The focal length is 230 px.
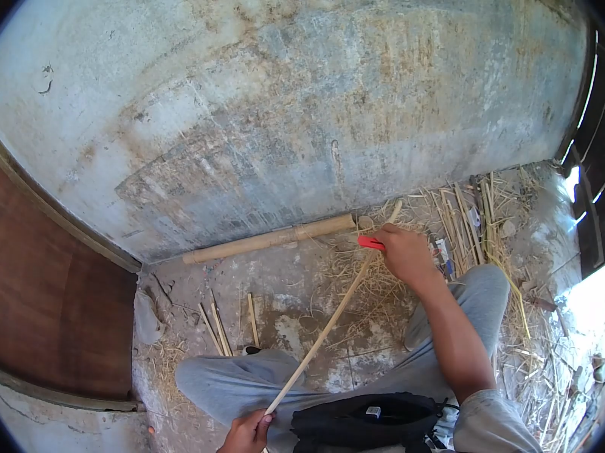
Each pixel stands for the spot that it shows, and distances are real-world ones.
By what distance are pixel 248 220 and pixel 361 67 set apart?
735 millimetres

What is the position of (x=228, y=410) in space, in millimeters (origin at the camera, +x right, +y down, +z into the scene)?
(-147, 364, 338)

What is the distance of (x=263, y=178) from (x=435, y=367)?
746 mm

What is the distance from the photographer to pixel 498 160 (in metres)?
0.822

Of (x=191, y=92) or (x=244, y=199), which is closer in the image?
(x=191, y=92)

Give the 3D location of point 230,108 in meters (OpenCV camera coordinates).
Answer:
(-0.197, -0.326, 0.562)

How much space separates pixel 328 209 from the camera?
993 millimetres

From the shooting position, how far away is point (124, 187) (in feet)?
2.283

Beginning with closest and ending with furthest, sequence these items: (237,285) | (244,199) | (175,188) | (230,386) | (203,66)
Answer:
(230,386)
(203,66)
(175,188)
(244,199)
(237,285)

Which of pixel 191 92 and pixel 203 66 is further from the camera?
pixel 191 92

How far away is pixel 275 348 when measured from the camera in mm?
797

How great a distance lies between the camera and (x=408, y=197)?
94.5 centimetres

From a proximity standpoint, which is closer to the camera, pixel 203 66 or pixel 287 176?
pixel 203 66

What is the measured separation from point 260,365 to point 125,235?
92.7cm

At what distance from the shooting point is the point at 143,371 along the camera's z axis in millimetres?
848

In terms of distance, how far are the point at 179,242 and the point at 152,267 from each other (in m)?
0.368

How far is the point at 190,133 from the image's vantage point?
60.1 cm

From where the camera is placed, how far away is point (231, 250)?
100.6cm

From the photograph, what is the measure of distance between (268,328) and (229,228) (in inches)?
18.35

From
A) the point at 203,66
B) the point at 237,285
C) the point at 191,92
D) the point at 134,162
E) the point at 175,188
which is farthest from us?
the point at 237,285

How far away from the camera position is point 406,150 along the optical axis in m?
0.761

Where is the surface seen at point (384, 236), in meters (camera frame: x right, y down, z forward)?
(0.143, 0.017, 0.393)

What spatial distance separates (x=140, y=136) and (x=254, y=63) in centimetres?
41.2
